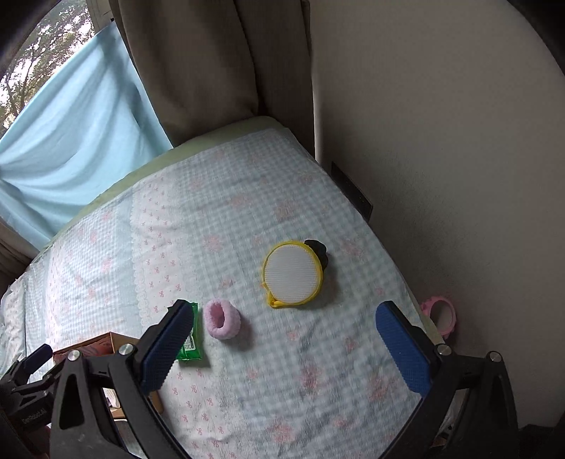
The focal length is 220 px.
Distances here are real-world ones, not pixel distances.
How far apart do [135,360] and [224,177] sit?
54.5 cm

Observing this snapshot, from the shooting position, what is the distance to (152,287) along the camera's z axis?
428mm

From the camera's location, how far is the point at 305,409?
0.28 meters

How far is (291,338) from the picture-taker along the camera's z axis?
13.62 inches

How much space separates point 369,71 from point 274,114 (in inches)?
16.91

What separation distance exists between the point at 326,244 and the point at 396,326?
0.34m

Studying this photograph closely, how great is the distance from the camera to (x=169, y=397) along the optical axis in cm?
30.6

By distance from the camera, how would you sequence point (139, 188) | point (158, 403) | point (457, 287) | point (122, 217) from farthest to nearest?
point (139, 188)
point (122, 217)
point (457, 287)
point (158, 403)

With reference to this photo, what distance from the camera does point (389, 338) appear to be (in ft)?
0.30

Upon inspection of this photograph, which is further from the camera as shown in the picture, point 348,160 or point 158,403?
point 348,160

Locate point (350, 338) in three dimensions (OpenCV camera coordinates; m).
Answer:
(0.115, 0.165, 0.330)

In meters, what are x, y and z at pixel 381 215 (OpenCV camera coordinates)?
(0.307, -0.082, 0.630)

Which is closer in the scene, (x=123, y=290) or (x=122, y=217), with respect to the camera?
(x=123, y=290)

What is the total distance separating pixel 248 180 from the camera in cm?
53.0

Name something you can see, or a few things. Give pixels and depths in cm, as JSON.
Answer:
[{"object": "pack", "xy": [191, 344], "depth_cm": 33.5}, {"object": "wall", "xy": [441, 141], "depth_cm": 29.8}, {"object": "scrunchie", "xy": [223, 319], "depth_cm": 34.5}, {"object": "pouch", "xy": [292, 271], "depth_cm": 36.2}]

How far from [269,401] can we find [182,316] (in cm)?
30.6

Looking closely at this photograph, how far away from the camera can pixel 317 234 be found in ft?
1.43

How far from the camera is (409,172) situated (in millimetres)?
433
